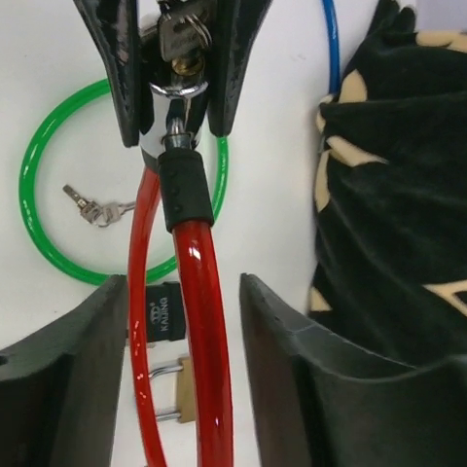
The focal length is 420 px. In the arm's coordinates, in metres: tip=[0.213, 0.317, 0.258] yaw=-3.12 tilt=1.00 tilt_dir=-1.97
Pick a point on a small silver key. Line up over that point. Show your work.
Small silver key: at (89, 206)
Spot straight below the gripper: (184, 282)
Offset right in the picture ~ 0.050 m (measured in the arm's xy plane; from this camera angle, the point appears left of the landing spot)
Offset up in the picture ~ 0.040 m
Picture right, in the arm's axes = (cos(yaw), sin(yaw)) = (cos(-3.12), sin(-3.12)) = (-1.000, -0.022)
Picture up, in the arm's axes = (-sin(yaw), cos(yaw)) = (0.022, -1.000)
Move = offset right * picture right + offset up * picture up = 0.050 * (-1.000, -0.022) + 0.040 * (0.022, -1.000) = (-0.049, -0.041) m
Target = tip + move = (0.213, 0.317) + (-0.049, -0.041) = (0.164, 0.276) m
Length of the move = sqrt((-0.049)**2 + (-0.041)**2) = 0.064 m
Lined up already (within 0.02 m)? 0.064 >= 0.02, so no
